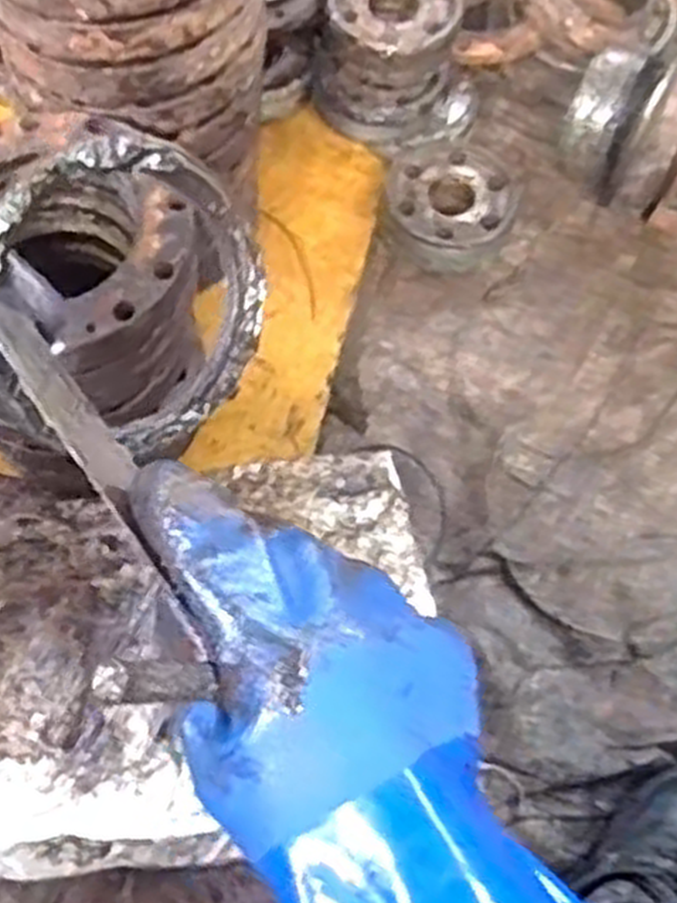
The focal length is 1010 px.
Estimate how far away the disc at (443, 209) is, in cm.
97.0
